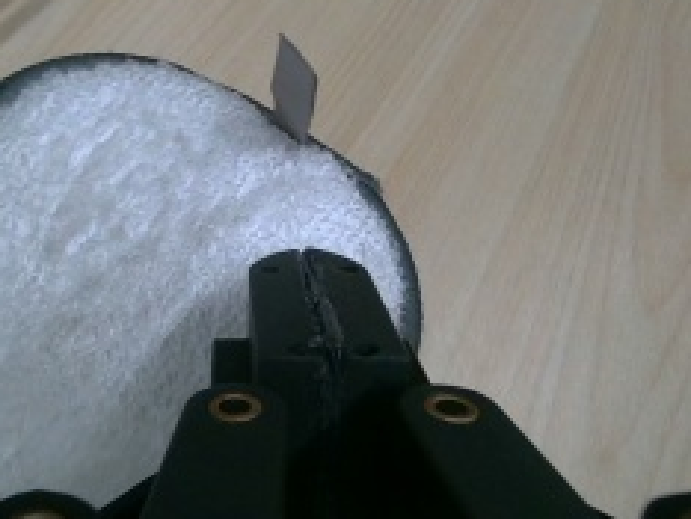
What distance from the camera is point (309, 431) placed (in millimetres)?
80

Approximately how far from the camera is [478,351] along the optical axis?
14.4 centimetres

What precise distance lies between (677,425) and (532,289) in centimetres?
4.2

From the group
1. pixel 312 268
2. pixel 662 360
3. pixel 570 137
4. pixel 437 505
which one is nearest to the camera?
pixel 437 505

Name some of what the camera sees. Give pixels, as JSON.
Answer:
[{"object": "small white tag", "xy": [295, 87]}]

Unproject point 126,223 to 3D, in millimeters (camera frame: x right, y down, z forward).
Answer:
(-46, -7, 130)

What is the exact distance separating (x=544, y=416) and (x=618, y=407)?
0.02m

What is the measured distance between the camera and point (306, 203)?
0.14m

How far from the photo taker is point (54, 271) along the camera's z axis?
12.1 cm

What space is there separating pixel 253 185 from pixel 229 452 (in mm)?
87

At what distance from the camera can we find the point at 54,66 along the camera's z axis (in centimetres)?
14.1

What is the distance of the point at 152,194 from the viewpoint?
0.13 metres

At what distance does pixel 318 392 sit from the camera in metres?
0.08

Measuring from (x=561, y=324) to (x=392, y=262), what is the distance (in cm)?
4.1

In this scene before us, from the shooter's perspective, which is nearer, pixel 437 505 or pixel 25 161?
pixel 437 505

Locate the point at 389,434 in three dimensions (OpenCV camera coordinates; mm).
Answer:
(5, 20, 77)

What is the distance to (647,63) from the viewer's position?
20.5 cm
